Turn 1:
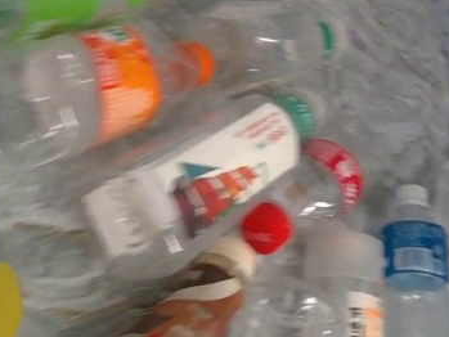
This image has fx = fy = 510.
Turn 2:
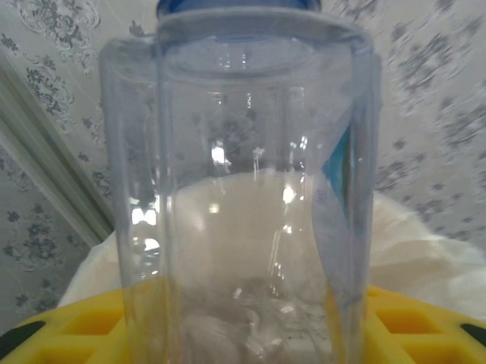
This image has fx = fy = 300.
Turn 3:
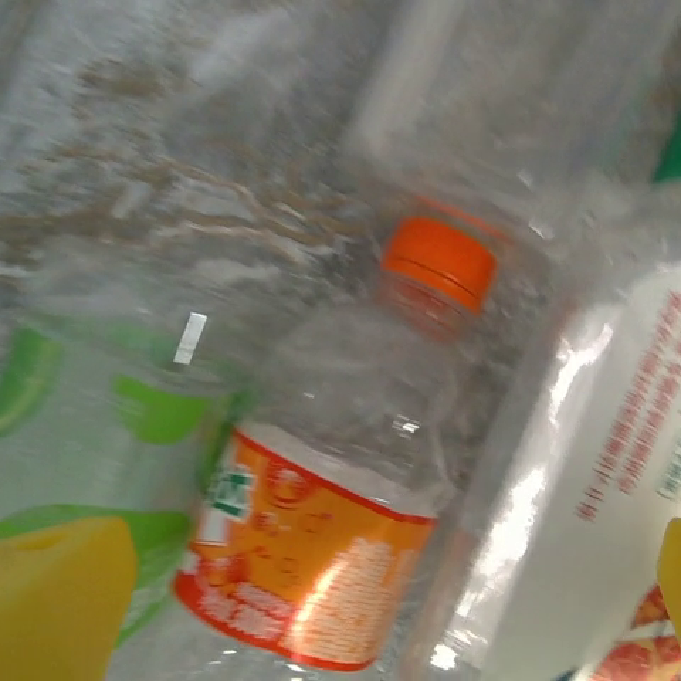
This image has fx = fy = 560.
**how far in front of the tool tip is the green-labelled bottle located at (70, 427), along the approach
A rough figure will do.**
4 cm

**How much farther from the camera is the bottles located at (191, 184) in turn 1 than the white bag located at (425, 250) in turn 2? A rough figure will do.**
5 cm

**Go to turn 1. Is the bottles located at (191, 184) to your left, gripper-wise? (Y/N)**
Y

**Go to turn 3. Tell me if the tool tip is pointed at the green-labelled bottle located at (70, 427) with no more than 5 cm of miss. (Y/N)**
N

